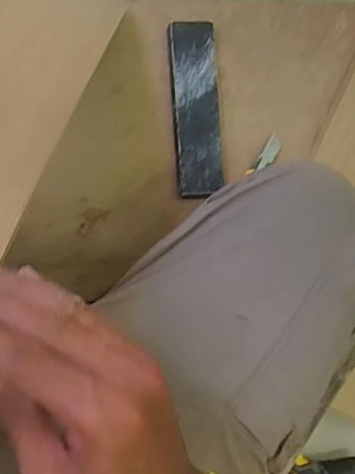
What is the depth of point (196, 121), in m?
0.725
